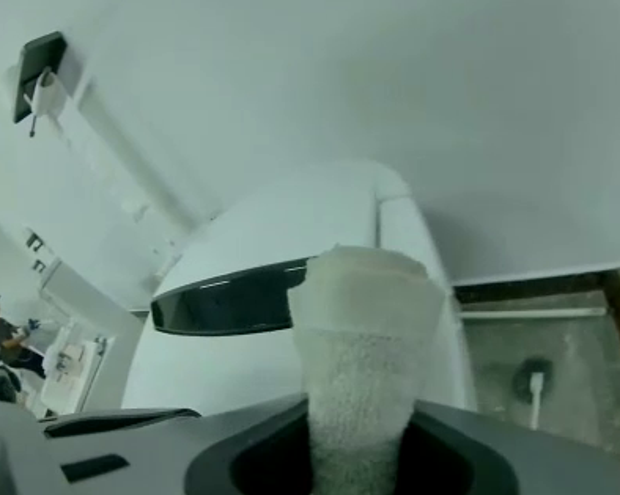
Question: How far does the surface at (553, 244) sit from the surface at (572, 289)? No need to be exact.
Answer: Roughly 19 cm in a straight line.

Question: Can you tell how far the surface at (244, 289) is from the camera? No need to be exact.
Answer: Roughly 19 cm.

Question: The surface at (553, 244) — depth? No need to be exact.
Answer: Maybe 34 cm.

Question: What's the length of the vector from the surface at (408, 148) to the surface at (331, 470)? No need to be exact.
Answer: approx 39 cm

Question: How far is the surface at (542, 264) away from the surface at (244, 289)? No need to be exact.
Answer: About 60 cm.

Question: I'm trying to tell which is farther from the camera, the surface at (424, 165) or the surface at (331, 470).
Answer: The surface at (424, 165), by depth.

